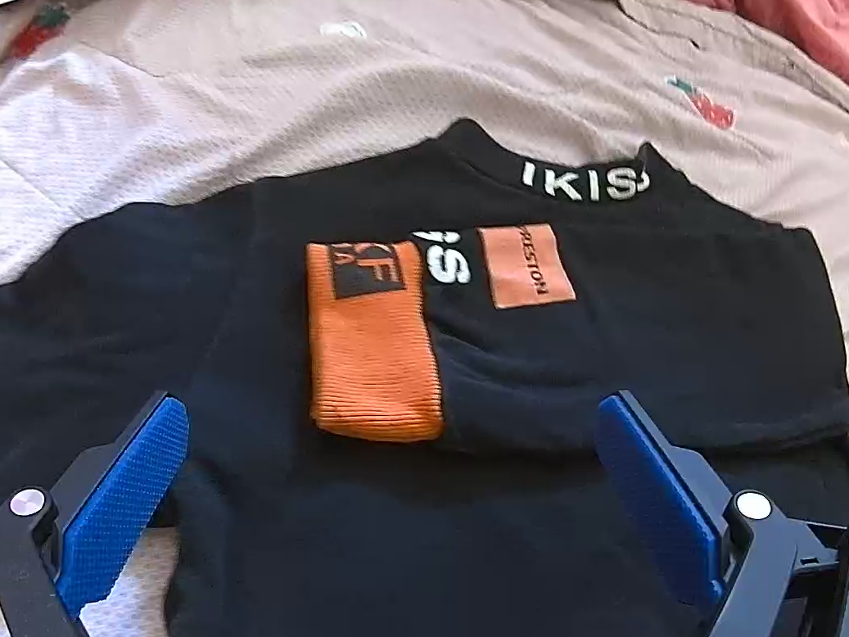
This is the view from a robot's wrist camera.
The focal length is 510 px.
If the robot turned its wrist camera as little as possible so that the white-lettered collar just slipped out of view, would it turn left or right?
left
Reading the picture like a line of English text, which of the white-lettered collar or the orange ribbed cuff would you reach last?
the white-lettered collar
